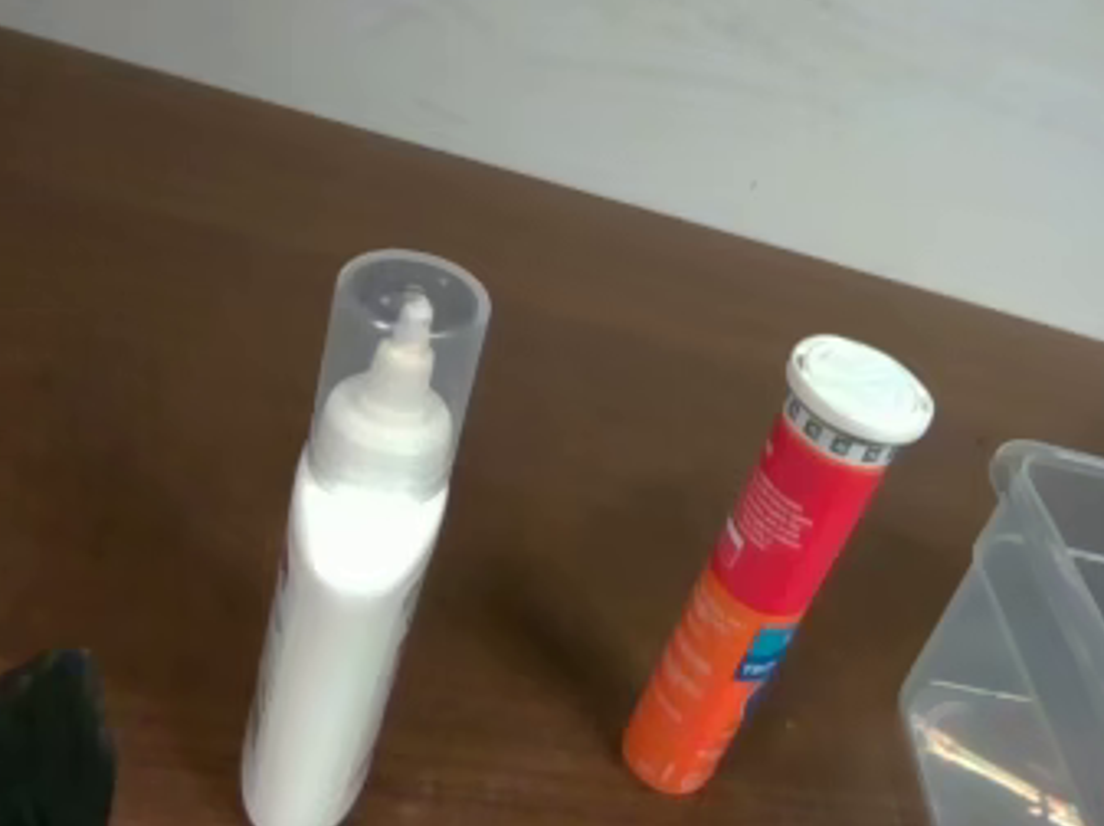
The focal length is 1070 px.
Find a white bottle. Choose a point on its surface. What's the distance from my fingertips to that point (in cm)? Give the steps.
Where the fingertips would meet: pixel (621, 700), depth ≈ 9.5 cm
White bottle: pixel (414, 306), depth ≈ 20.0 cm
Ahead = object depth − fingertip depth = 20.0 − 9.5 = 10.5 cm
Right of the fingertips ≈ -4.0 cm
Down from the fingertips ≈ -3.7 cm
Distance = √(ahead² + right² + down²) = √(10.5² + (-4.0)² + (-3.7)²) = 11.8 cm
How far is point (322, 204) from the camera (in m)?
0.514
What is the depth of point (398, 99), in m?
0.597
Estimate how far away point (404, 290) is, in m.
0.207
